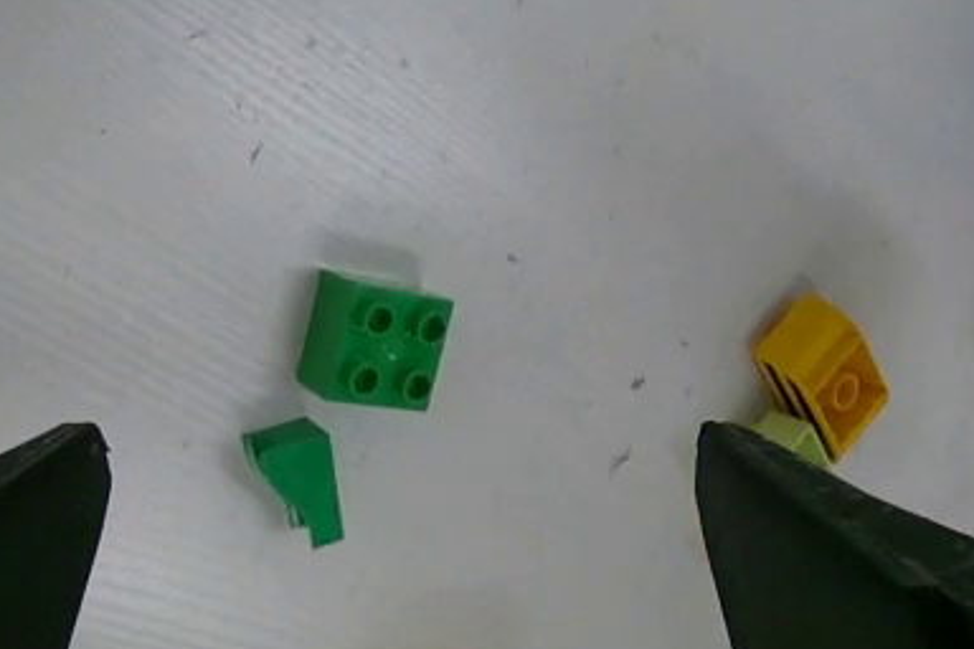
[request] Tell me how far the end effector's fingertips are from the green square brick at pixel [371, 348]. (Unit: centimetres)
[reply] Approximately 10.7 cm
